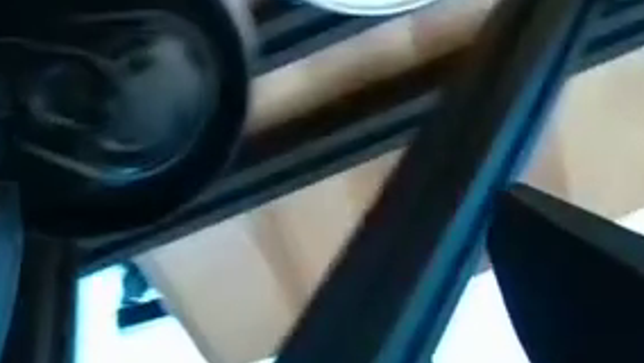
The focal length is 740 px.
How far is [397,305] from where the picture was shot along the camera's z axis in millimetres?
154

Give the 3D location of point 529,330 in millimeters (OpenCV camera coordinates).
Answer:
(27, 19, 108)

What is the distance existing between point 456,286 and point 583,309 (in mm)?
69

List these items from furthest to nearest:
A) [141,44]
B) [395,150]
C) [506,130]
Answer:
[395,150] → [506,130] → [141,44]

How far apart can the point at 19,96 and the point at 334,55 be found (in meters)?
0.192

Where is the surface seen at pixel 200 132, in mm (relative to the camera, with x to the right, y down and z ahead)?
(-20, -8, 117)

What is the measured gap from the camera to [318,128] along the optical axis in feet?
0.974

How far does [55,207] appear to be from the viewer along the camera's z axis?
0.116 meters

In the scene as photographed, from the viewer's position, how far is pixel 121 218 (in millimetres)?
120

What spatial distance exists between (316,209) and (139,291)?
0.087 m

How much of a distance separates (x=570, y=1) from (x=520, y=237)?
124mm

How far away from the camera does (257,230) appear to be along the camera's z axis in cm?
32.6

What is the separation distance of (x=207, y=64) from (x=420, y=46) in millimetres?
196

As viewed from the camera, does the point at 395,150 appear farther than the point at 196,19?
Yes

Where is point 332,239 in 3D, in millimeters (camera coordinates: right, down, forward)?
(3, 25, 341)

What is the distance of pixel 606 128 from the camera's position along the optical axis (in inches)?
13.62

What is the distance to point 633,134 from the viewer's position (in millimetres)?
353

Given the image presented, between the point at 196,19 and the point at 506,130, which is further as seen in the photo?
the point at 506,130

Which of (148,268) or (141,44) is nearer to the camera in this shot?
(141,44)

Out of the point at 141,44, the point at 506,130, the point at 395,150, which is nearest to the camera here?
the point at 141,44

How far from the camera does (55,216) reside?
0.117 meters

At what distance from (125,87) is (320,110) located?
194 millimetres

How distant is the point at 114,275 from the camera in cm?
32.1
